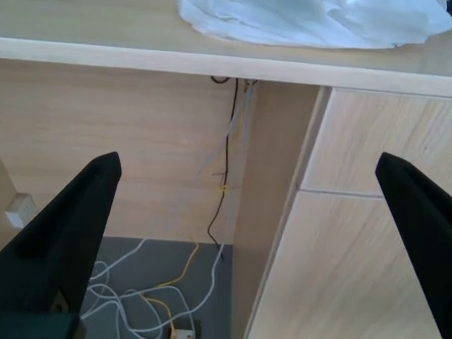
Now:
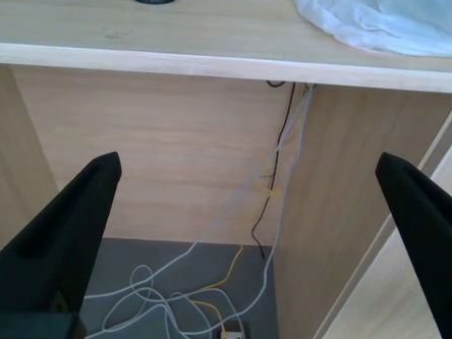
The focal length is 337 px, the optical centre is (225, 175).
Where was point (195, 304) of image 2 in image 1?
[149, 302]
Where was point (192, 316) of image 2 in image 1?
[144, 313]
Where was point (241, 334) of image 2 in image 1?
[192, 332]
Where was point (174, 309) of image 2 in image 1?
[126, 307]
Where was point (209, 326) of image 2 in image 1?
[159, 323]
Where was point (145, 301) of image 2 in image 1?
[97, 298]
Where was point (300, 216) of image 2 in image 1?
[244, 214]
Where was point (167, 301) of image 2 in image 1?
[120, 298]
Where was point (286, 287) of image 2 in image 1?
[235, 285]
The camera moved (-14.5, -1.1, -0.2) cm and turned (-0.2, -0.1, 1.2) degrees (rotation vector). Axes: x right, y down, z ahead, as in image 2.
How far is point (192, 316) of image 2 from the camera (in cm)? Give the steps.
Same point in image 1: (144, 313)
Lens distortion: small
Corrected for the turn = (144, 313) rotated by (0.2, 0.1, -1.2) degrees = (148, 313)
Shift in x = 148 - 192 = -44 px
Pixels from centre = 148 - 225 = -77 px
Depth = (focal length · move right - pixels from centre · move ahead) / shift = (337 · (-14.5) - (-77) · (-0.2)) / (-44) = (-4886.5 - 15.4) / (-44) = -4901.9 / (-44) = 111.4 cm
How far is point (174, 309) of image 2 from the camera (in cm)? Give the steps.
Same point in image 1: (126, 307)
Lens distortion: small
Corrected for the turn = (126, 307) rotated by (0.2, 0.1, -1.2) degrees = (130, 308)
Shift in x = 130 - 174 = -44 px
Pixels from centre = 130 - 225 = -95 px
Depth = (focal length · move right - pixels from centre · move ahead) / shift = (337 · (-14.5) - (-95) · (-0.2)) / (-44) = (-4886.5 - 19) / (-44) = -4905.5 / (-44) = 111.5 cm
